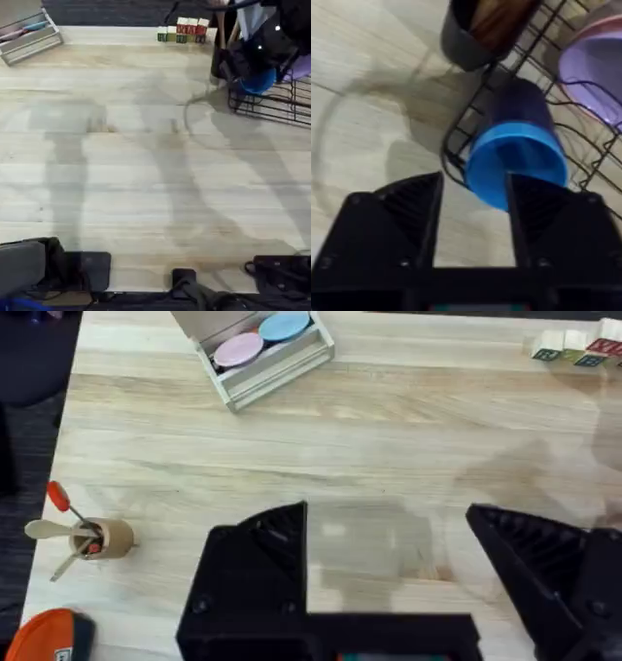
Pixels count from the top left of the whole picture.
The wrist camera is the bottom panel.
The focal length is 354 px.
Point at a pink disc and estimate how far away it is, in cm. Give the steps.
Pixel: (237, 347)
Edge pixels: (213, 362), (262, 338)
Span in the image = sqrt((262 - 213)^2 + (362 - 338)^2) = 55 px
Actual span ≈ 8.1 cm
Distance from the camera = focal length * actual span / span in the image = 354 * 8.1 / 55 = 52.1 cm
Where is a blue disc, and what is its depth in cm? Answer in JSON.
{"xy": [284, 326], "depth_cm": 54.3}
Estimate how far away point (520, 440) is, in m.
0.521
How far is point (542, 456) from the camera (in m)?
0.515
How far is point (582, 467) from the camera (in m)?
0.509
